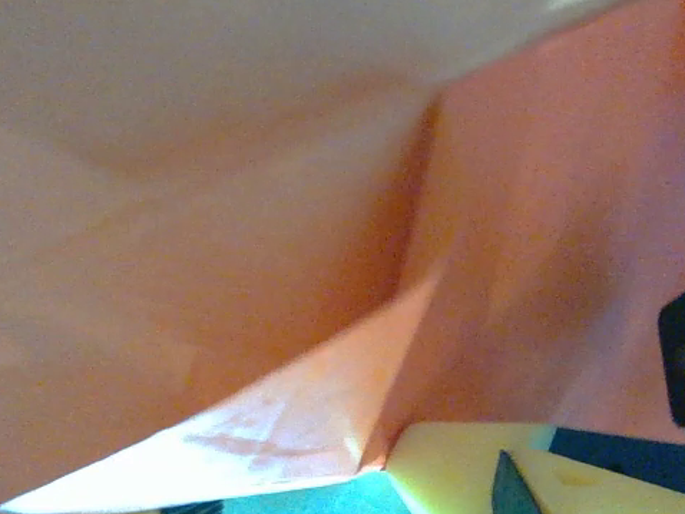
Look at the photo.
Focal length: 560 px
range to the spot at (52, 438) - 8.6 cm.
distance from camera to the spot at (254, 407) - 10.7 cm.
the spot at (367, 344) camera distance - 12.6 cm.
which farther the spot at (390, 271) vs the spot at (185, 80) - The spot at (390, 271).
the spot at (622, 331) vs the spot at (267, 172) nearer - The spot at (267, 172).
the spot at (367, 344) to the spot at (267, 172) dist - 4.8 cm.
